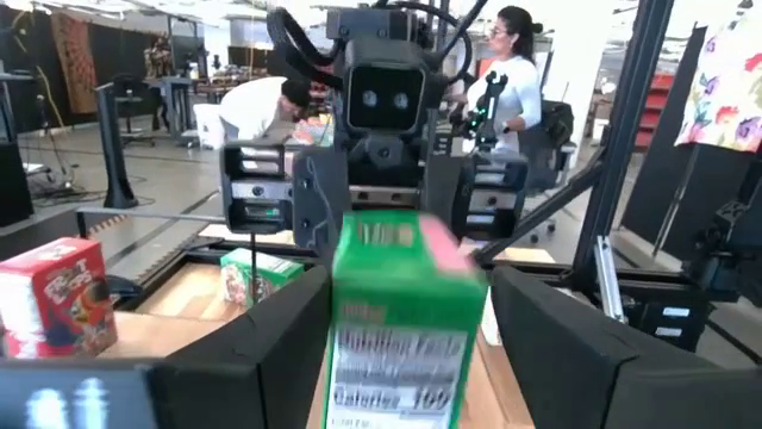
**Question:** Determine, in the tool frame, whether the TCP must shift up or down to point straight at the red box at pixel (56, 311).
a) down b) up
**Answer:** a

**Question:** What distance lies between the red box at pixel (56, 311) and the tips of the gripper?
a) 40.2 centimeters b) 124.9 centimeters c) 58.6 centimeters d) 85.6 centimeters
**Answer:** a

